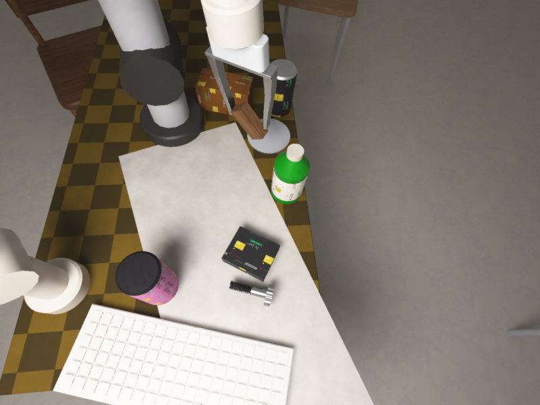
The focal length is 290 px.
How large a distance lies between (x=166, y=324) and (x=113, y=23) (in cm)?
49.2

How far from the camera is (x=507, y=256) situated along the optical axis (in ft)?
4.653

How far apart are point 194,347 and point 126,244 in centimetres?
23.9

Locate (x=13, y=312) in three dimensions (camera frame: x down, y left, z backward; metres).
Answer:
(0.454, 1.053, -1.177)

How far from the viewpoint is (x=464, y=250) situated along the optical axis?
141.9cm

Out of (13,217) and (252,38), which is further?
(13,217)

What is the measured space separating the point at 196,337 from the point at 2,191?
153.8cm

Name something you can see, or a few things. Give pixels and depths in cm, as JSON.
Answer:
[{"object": "bolt", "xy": [254, 291], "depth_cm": 51.0}, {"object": "can", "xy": [284, 87], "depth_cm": 63.8}, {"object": "block", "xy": [249, 121], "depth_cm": 51.9}]

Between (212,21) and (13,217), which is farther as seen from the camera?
(13,217)

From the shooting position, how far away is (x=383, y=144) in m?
1.682

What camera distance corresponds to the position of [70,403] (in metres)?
1.058

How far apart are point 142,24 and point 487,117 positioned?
2121 millimetres

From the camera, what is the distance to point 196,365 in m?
0.463

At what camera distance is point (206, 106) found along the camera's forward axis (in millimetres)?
711

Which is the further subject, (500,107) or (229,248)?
(500,107)

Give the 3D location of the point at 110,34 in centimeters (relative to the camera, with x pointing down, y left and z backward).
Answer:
(-48.4, 46.1, -82.6)

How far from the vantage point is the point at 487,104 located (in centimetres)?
187.8

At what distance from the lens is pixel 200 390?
449mm
